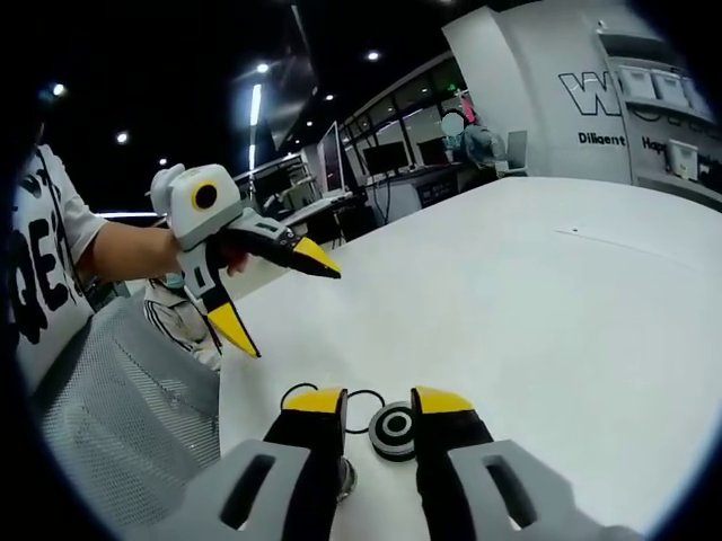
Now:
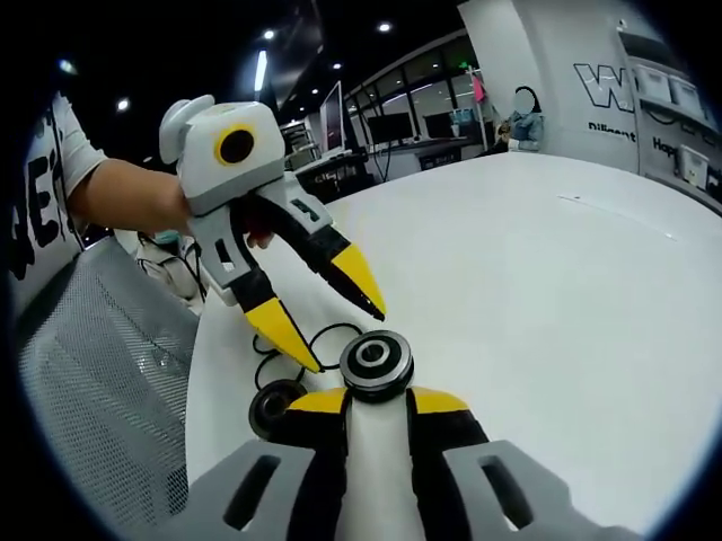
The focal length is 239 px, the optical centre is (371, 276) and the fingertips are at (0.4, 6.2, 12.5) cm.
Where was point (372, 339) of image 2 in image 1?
[396, 411]
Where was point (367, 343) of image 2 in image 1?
[391, 414]
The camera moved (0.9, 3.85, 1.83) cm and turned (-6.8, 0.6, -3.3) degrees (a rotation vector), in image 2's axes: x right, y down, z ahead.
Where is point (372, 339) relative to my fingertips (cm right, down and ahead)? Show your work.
Match in image 1: (396, 411)
Lens distortion: too large to triangulate
Depth ≈ 13.7 cm
Right of the camera = (x - centre x) * depth / focal length = (372 - 371) * 13.7 / 239 = 0.1 cm
Down from the camera = (y - centre y) * depth / focal length = (339 - 276) * 13.7 / 239 = 3.6 cm
From the fingertips = (right, down, depth) - fingertips = (0.1, 3.6, 13.7) - (0.4, 6.2, 12.5) = (-0.3, -2.6, 1.2) cm
If I closed now, would that point be between the fingertips? no
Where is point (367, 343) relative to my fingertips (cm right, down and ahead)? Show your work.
Match in image 1: (391, 414)
Lens distortion: too large to triangulate
Depth ≈ 13.5 cm
Right of the camera = (x - centre x) * depth / focal length = (367 - 371) * 13.5 / 239 = -0.2 cm
Down from the camera = (y - centre y) * depth / focal length = (343 - 276) * 13.5 / 239 = 3.8 cm
From the fingertips = (right, down, depth) - fingertips = (-0.2, 3.8, 13.5) - (0.4, 6.2, 12.5) = (-0.6, -2.4, 1.0) cm
If I closed now, would that point be between the fingertips? no
